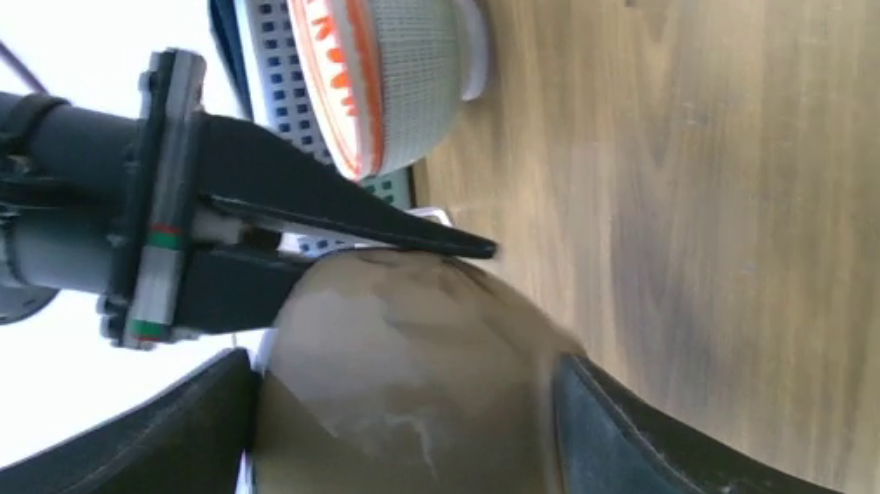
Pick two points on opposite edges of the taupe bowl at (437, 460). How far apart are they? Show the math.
Physical span: about 6.2 cm
Endpoints: (252, 457), (557, 462)
Apparent span = sqrt((557 - 252)^2 + (462 - 457)^2) = 305 px
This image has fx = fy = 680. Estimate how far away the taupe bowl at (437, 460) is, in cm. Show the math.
Depth = focal length * physical span / apparent span = 680 * 6.2 / 305 = 13.8 cm
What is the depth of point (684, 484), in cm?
7.6
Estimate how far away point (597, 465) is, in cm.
10.9
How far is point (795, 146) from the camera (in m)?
0.15
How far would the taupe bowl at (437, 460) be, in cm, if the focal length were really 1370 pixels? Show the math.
Depth = focal length * physical span / apparent span = 1370 * 6.2 / 305 = 27.8 cm
